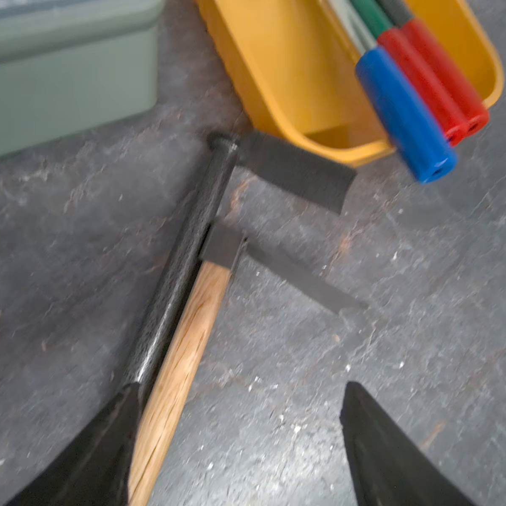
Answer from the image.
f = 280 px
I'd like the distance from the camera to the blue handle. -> Estimated at 19.0 cm.
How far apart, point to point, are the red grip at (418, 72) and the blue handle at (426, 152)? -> The distance is about 7.7 cm.
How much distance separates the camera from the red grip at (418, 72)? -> 22.2 cm from the camera.
